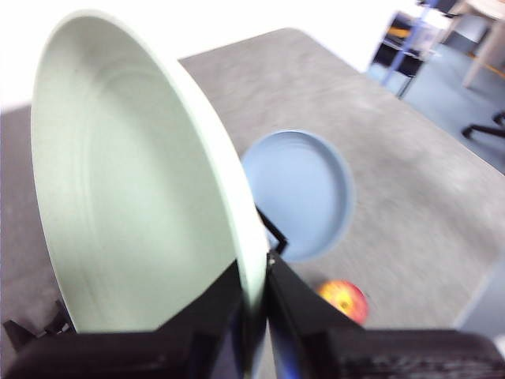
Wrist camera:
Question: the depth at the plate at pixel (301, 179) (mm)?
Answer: 559 mm

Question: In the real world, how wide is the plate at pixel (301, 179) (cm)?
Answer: 14.9 cm

